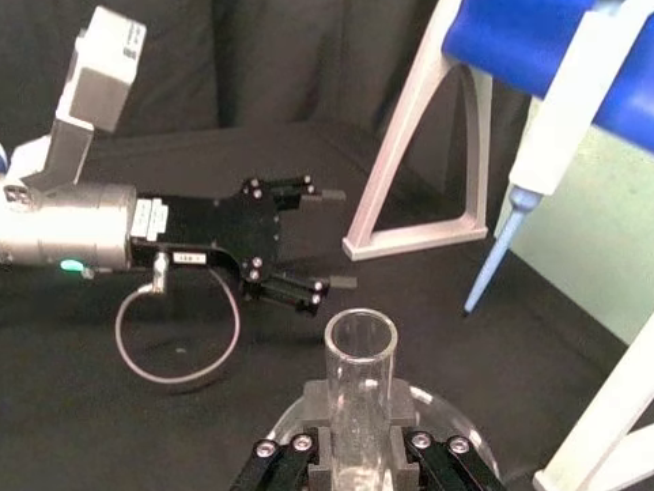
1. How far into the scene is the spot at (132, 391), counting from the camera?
Estimated at 38.3 centimeters.
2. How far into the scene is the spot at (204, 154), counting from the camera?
Estimated at 71.3 centimeters.
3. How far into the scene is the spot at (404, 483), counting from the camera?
Estimated at 13.7 centimeters.
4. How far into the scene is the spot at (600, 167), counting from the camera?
Estimated at 79.6 centimeters.
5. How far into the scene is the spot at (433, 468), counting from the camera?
Estimated at 13.1 centimeters.
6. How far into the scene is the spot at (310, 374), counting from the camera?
Estimated at 41.2 centimeters.
